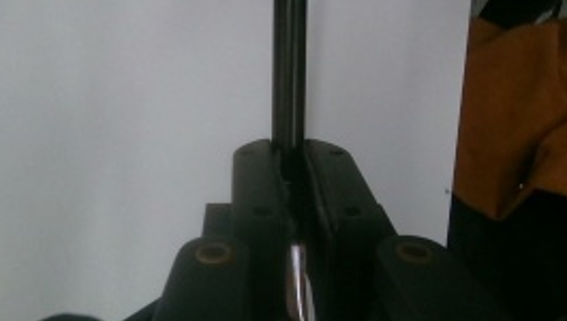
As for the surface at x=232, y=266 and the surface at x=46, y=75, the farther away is the surface at x=46, y=75.
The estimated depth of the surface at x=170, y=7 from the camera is 0.219 m.
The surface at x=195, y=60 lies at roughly 0.215 m from the camera.
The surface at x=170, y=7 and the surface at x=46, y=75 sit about 0.066 m from each other.
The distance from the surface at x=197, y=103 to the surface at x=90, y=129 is 0.049 m.
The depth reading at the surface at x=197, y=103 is 0.210 m.
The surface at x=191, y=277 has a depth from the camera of 0.065 m.
